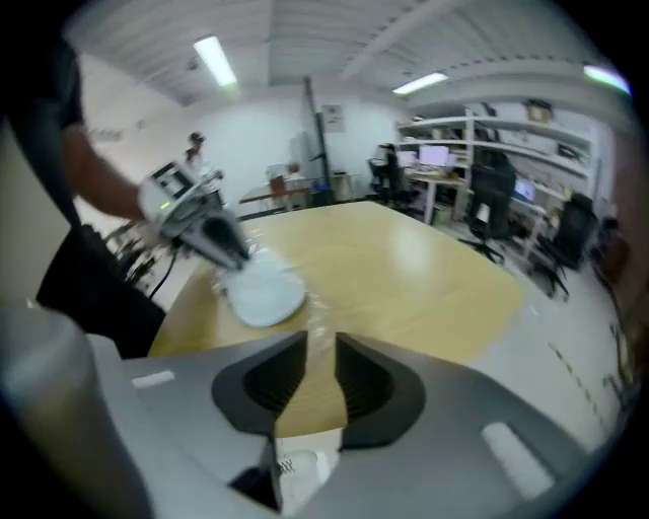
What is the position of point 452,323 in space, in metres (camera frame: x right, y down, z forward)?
(0.153, 0.080, 0.141)

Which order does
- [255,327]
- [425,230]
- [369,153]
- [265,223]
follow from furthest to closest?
[369,153], [265,223], [425,230], [255,327]

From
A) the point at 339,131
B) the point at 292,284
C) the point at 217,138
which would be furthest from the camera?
the point at 339,131

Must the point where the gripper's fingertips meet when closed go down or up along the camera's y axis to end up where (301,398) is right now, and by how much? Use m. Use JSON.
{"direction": "down", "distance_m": 0.066}

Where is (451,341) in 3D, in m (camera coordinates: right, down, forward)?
(0.139, 0.092, 0.125)

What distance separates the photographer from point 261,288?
209 millimetres

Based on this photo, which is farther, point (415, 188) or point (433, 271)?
point (415, 188)

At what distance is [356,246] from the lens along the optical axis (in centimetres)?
31.2

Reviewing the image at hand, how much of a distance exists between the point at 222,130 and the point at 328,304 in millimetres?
3430

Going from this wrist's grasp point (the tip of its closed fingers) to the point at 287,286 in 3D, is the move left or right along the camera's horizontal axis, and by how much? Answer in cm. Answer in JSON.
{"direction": "left", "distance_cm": 4.3}

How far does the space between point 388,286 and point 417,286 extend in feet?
0.143

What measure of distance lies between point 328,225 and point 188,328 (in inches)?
15.02

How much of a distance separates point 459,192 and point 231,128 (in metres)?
4.133

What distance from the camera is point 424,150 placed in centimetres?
217.3

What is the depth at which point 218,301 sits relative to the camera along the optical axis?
202 millimetres

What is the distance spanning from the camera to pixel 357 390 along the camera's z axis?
0.062m

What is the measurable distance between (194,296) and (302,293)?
0.636 ft

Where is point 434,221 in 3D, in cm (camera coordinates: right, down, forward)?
(177.3, -56.0, 210.4)

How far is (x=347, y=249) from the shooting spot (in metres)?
0.304

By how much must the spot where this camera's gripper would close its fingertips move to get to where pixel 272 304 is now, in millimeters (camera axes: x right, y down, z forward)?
(-58, 9, 80)

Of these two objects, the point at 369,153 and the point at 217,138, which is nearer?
the point at 217,138

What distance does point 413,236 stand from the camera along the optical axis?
33.2cm

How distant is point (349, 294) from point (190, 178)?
29.4 cm

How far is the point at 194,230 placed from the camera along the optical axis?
0.187 meters

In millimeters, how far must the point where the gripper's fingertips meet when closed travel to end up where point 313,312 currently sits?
76

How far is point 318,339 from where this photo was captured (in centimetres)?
15.1
